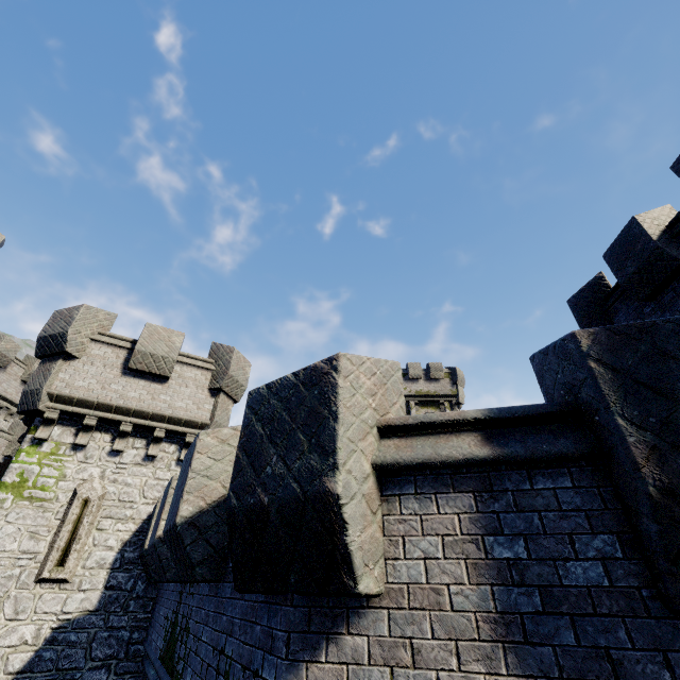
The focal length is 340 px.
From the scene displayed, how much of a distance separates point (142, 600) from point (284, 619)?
9782 millimetres

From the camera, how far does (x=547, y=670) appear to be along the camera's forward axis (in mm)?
2066

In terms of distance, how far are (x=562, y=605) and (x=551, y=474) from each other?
2.72 feet

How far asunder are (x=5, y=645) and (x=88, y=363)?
7140mm

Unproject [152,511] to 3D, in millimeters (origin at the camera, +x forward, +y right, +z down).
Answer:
(10219, -5636, 5157)

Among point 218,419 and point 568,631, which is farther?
point 218,419

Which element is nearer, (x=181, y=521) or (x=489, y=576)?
(x=489, y=576)

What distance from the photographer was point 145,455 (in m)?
11.1

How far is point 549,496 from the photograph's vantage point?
2.57m

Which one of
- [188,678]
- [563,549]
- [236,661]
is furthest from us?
[188,678]

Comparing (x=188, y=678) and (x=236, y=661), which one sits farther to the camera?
(x=188, y=678)

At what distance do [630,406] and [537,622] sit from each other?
5.14ft

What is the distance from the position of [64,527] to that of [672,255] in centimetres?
1677

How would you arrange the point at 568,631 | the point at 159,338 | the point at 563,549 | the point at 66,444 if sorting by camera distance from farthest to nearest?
the point at 159,338, the point at 66,444, the point at 563,549, the point at 568,631

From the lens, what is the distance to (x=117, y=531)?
9812 mm

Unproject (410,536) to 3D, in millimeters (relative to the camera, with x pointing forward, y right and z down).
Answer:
(2656, 552, 1531)

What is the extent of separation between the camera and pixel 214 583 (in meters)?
4.61

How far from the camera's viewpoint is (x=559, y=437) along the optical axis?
274 centimetres

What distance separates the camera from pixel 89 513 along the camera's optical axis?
9617 millimetres

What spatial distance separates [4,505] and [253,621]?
33.4ft

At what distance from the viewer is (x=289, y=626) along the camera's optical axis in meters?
2.53

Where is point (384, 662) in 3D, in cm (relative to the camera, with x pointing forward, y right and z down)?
(228, 30, 216)

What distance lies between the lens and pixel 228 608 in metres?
3.78
